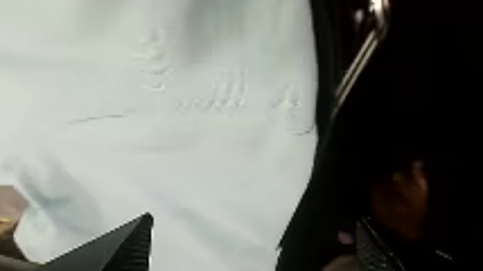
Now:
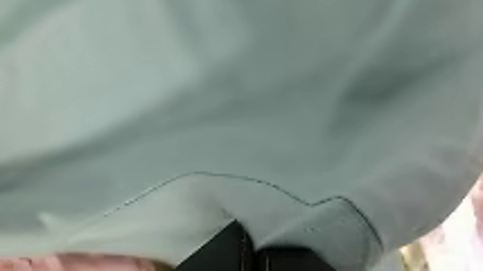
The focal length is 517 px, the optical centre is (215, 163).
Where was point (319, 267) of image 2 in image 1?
on the gripper
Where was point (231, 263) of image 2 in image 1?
on the gripper
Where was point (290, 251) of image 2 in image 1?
on the gripper
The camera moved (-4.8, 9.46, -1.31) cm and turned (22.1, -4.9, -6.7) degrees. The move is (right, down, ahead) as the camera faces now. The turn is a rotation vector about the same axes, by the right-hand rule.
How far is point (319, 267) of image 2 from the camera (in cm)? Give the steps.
Match in image 1: it moves with the camera, so can't triangulate
Depth ≈ 12.1 cm
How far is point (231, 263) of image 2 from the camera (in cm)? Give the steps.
Match in image 1: it moves with the camera, so can't triangulate
Depth ≈ 12.5 cm
